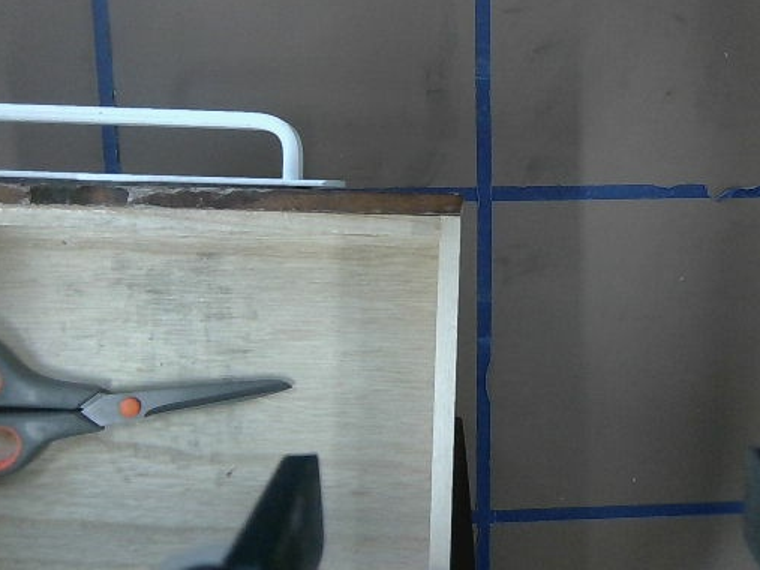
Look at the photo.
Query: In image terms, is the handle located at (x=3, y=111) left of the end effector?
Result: Yes
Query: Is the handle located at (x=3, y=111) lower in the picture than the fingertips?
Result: No
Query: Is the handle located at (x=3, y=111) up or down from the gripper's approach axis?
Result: Up
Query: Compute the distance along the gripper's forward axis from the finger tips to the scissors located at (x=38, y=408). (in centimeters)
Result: 18.1 cm
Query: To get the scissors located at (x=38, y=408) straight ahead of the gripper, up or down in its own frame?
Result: Down
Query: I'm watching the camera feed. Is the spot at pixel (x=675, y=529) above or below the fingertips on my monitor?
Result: Below
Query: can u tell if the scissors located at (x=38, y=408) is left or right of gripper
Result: Left
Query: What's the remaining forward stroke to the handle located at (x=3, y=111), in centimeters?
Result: 16.3 cm
